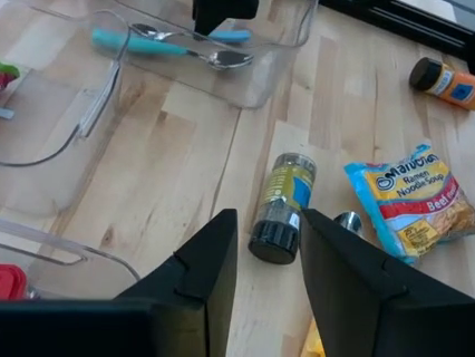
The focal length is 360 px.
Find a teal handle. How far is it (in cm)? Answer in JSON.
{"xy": [107, 39], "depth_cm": 42.7}
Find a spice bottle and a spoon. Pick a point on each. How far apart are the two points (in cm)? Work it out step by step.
Spice bottle: at (466, 90), depth ≈ 52.8 cm
Spoon: at (239, 37), depth ≈ 48.4 cm
Gap across the image ≈ 34.1 cm
Depth gap = 52.8 − 48.4 = 4.4 cm
Straight-line distance = √(gap across the image² + depth gap²) = √(34.1² + 4.4²) = 34.4 cm
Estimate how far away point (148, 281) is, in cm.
6.3
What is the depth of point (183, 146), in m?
0.386
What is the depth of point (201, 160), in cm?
38.3
